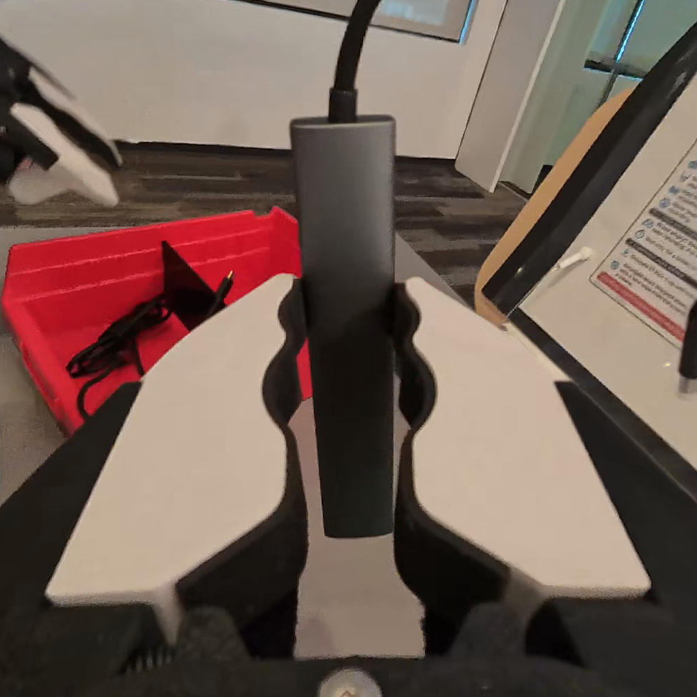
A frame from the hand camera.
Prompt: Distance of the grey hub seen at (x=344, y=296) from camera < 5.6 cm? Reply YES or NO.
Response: NO

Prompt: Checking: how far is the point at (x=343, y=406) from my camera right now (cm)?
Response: The depth is 14.0 cm.

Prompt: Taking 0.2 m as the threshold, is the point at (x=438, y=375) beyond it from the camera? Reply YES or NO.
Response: NO

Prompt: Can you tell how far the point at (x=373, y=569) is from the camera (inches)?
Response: The point at (x=373, y=569) sits about 17.0 in away.

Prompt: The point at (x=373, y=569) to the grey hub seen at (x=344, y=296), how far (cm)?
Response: ~35.3 cm

